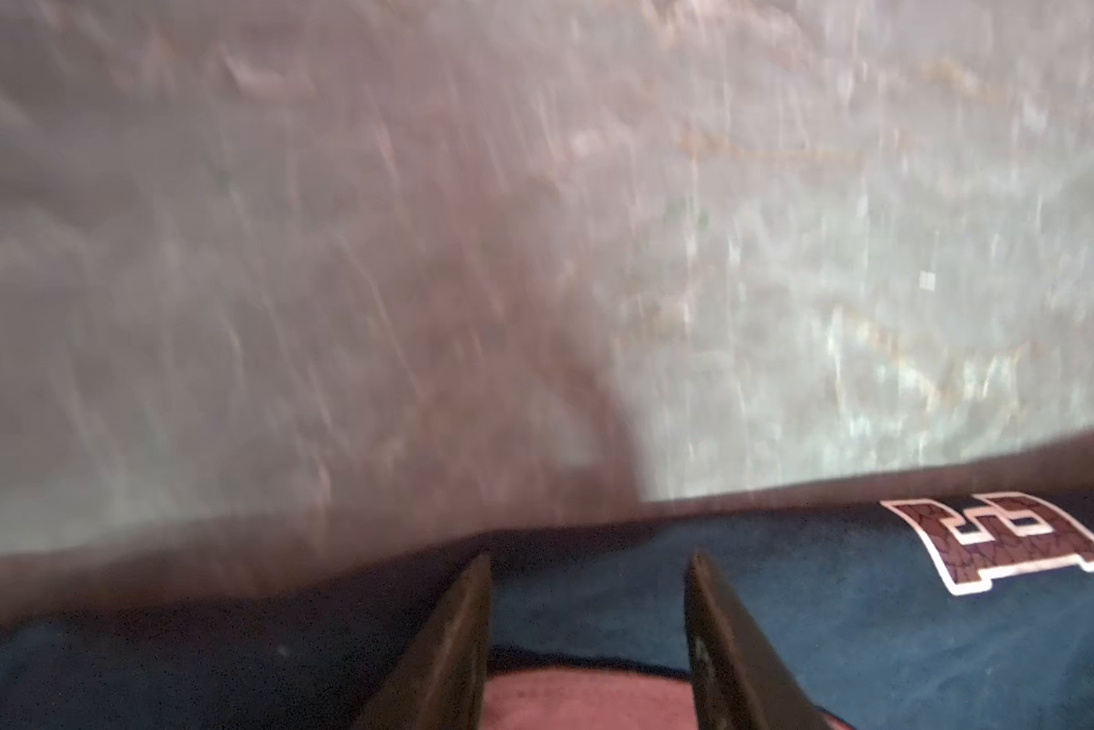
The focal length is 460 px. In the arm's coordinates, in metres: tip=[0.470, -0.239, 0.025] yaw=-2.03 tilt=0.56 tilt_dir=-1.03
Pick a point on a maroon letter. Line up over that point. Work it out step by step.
Maroon letter: pixel (1001, 541)
Where the gripper would land: (577, 557)
Error right in the image ≈ 0.124 m
Error up in the image ≈ -0.011 m (measured in the arm's xy plane; from this camera angle, the point appears above the landing spot)
Image right, in the arm's axes = (cos(yaw), sin(yaw)) = (cos(-2.03), sin(-2.03)) = (-0.443, -0.896)
Image up, in the arm's axes = (-sin(yaw), cos(yaw)) = (0.896, -0.443)
Move = error right × image right + error up × image up = 0.124 × (-0.443, -0.896) + (-0.011) × (0.896, -0.443) = (-0.065, -0.106) m
New position = tip + move = (0.470, -0.239) + (-0.065, -0.106) = (0.405, -0.345) m
Length of the move = √((-0.065)² + (-0.106)²) = 0.124 m
Lined up to begin with (within 0.02 m)? 0.124 ≥ 0.02, so no
